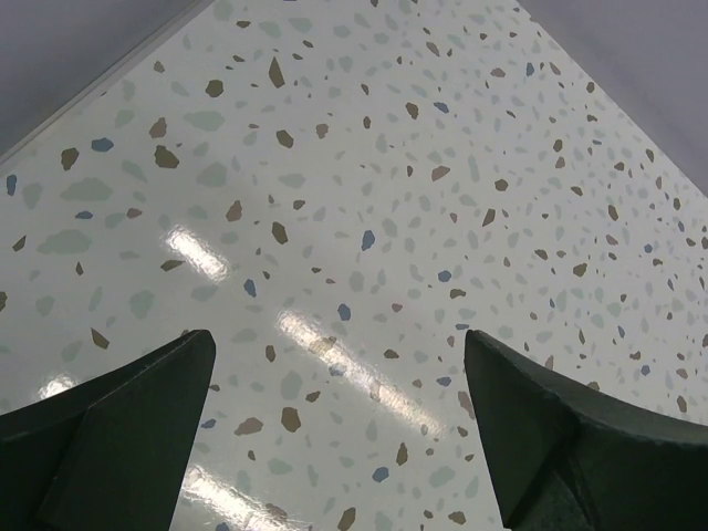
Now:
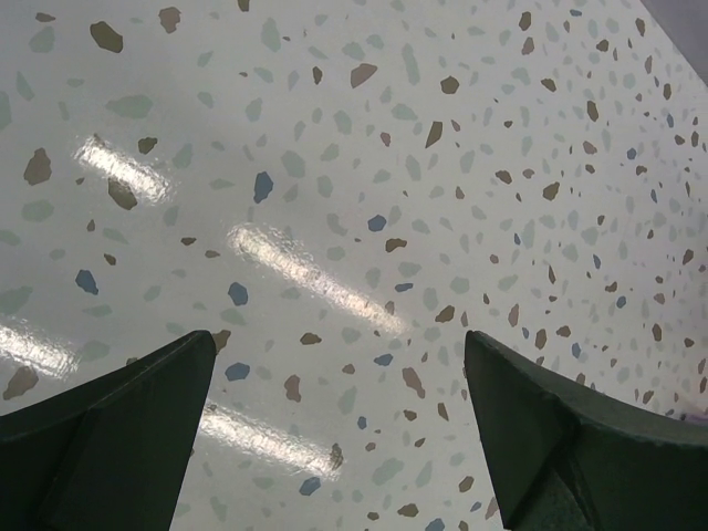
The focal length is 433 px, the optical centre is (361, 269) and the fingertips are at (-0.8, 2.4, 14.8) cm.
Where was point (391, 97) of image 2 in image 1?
[458, 190]
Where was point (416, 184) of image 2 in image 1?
[474, 251]
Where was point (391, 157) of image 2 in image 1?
[457, 230]
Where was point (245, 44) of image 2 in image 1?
[364, 148]
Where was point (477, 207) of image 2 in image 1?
[520, 274]
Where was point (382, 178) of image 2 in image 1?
[450, 244]
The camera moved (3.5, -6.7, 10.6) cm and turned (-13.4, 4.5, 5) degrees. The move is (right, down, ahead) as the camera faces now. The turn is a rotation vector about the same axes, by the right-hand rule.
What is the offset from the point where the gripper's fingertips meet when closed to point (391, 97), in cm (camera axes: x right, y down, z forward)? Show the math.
Same point in image 1: (458, 190)
Lens distortion: small, but the shift is too small to rely on once the turn is undone
Depth by eye ≈ 33.1 cm
Right of the camera = (x - centre x) × depth / focal length = (391 - 361) × 33.1 / 433 = 2.3 cm
Down from the camera = (y - centre y) × depth / focal length = (97 - 269) × 33.1 / 433 = -13.1 cm
From the fingertips = (right, down, depth) - fingertips = (2.3, -13.1, 33.1) - (-0.8, 2.4, 14.8) = (3.1, -15.5, 18.3) cm
Between the fingers? no
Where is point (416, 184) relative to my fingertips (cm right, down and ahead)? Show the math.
Same point in image 1: (474, 251)
Lens distortion: small
Without the rotation = (474, 251) rotated by (13.4, -4.5, -5) degrees = (435, 139)
Shift in y = 139 - 184 = -45 px
Pixels from centre = 139 - 269 = -130 px
Depth = (focal length × move down - pixels from centre × move ahead) / shift = (433 × (-6.7) - (-130) × 10.6) / (-45) = (-2901.1 - (-1378)) / (-45) = -1523.1 / (-45) = 33.8 cm
Right of the camera = (x - centre x) × depth / focal length = (416 - 361) × 33.8 / 433 = 4.3 cm
Down from the camera = (y - centre y) × depth / focal length = (184 - 269) × 33.8 / 433 = -6.6 cm
From the fingertips = (right, down, depth) - fingertips = (4.3, -6.6, 33.8) - (-0.8, 2.4, 14.8) = (5.1, -9.0, 19.0) cm
Between the fingers? no
